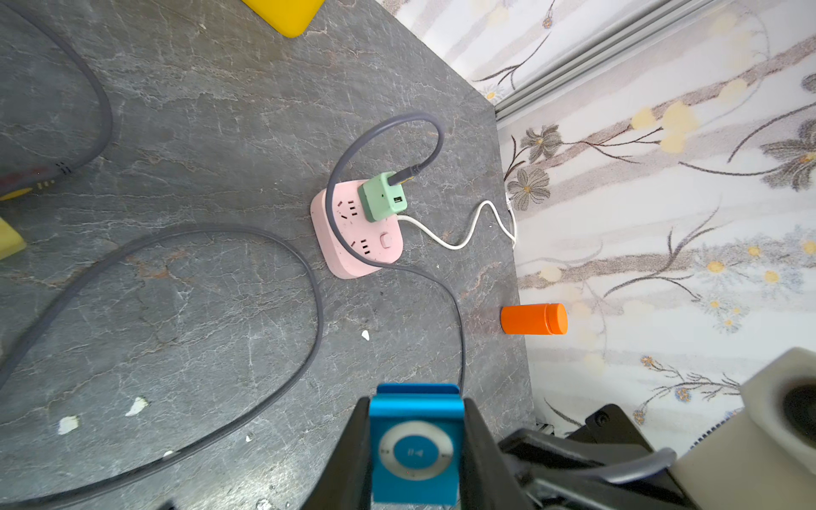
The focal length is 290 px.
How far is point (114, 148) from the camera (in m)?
0.202
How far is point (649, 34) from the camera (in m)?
0.566
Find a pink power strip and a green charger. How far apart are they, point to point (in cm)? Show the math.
Pink power strip: at (375, 239), depth ≈ 32.7 cm
Green charger: at (383, 200), depth ≈ 29.6 cm
Difference across the image ≈ 3.9 cm
Depth difference = 32.7 − 29.6 = 3.1 cm
Total distance = √(difference across the image² + depth difference²) = √(3.9² + 3.1²) = 5.0 cm
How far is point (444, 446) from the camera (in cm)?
7.1
